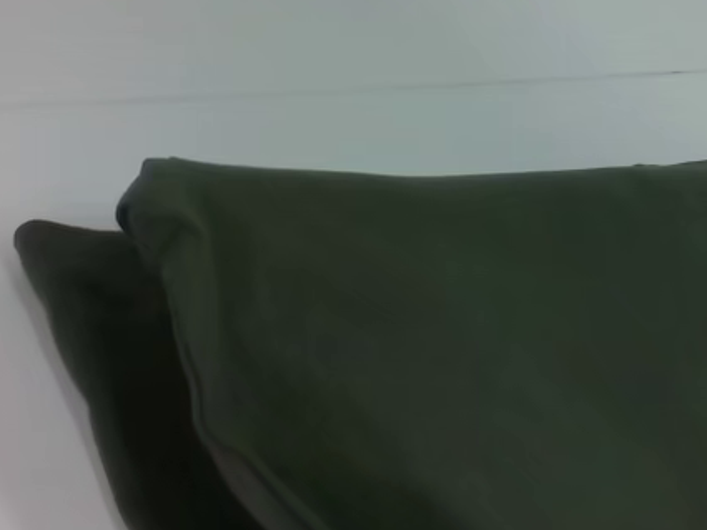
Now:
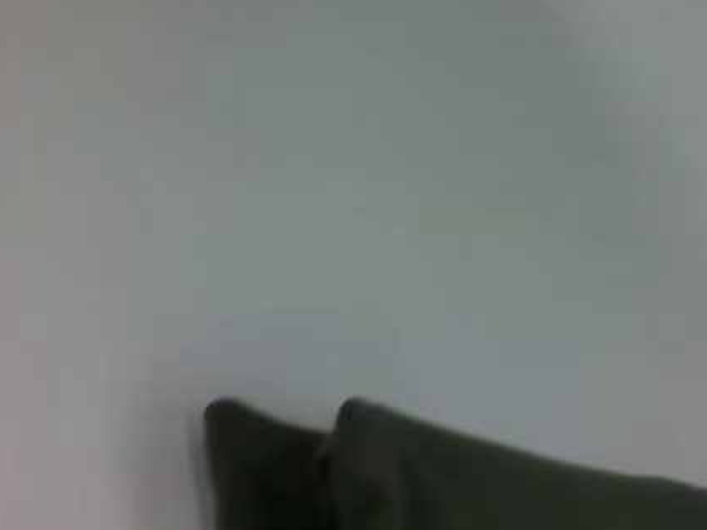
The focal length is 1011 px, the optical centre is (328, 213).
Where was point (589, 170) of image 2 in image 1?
[364, 20]
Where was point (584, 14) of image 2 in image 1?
out of view
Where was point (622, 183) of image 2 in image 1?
[407, 21]
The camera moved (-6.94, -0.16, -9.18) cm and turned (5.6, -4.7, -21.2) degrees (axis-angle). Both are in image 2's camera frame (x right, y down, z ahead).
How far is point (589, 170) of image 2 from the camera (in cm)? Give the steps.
Match in image 1: (364, 20)
Lens distortion: small
Corrected for the turn = (364, 20) rotated by (-5.6, 4.7, 21.2) degrees = (494, 158)
Disparity in x = 494 - 589 = -95 px
Pixels from centre = 494 - 328 = 166 px
Depth = (focal length * move right - pixels from centre * move ahead) / disparity = (1011 * (-6.94) - 166 * (-9.18)) / (-95) = (-7016.34 - (-1523.88)) / (-95) = -5492.46 / (-95) = 57.8 cm
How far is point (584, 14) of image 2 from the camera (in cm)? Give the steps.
Match in image 1: out of view, so can't triangulate
Depth by eye: about 79.5 cm
